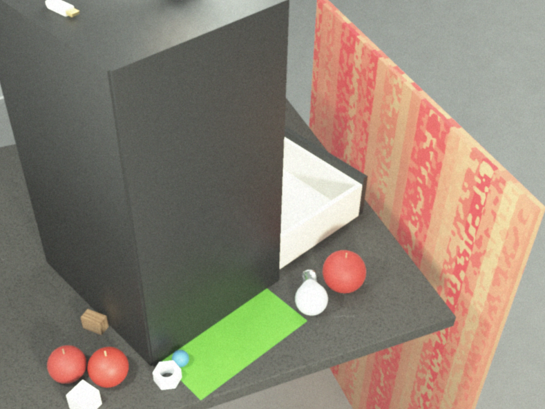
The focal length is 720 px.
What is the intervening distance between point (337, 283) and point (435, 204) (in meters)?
0.30

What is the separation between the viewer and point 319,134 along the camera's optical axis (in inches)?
75.15

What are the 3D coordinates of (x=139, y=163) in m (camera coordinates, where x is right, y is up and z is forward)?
(-0.170, 0.053, 0.930)

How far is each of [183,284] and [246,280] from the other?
158mm

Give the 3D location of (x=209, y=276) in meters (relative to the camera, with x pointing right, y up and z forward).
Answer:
(-0.101, -0.115, 1.168)

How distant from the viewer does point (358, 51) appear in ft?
5.21

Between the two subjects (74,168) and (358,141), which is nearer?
(74,168)

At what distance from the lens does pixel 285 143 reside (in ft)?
4.99

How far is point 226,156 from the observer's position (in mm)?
1047

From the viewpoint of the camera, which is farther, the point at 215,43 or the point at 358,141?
the point at 358,141

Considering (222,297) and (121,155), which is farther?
(222,297)

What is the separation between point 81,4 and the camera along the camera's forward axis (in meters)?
0.95

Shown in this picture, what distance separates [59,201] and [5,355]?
0.914 feet

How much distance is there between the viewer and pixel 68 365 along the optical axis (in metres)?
1.12

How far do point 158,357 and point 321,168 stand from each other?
1.702ft

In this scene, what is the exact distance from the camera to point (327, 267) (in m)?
1.29

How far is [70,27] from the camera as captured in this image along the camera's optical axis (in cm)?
90.4
